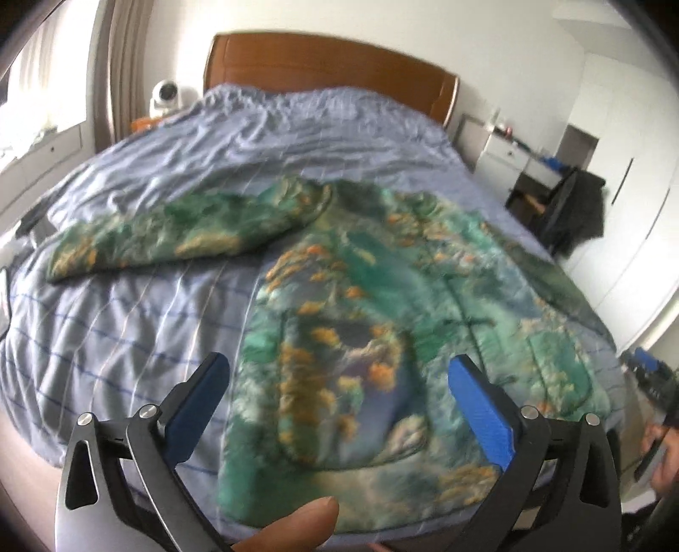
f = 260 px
Checking: how far is the spot at pixel (486, 321) from my camera right now? Use a full sentence.
=> The spot at pixel (486, 321) lies at roughly 31.4cm from the camera.
Give a pixel on a large green padded jacket, and its distance along the optical axis in centimetres.
=> (382, 305), 29.2cm
Taking depth into account, what's the distance between the spot at pixel (208, 227) and the spot at pixel (324, 344)? Use a full sentence.
=> The vector from the spot at pixel (208, 227) to the spot at pixel (324, 344) has a length of 21.9cm.
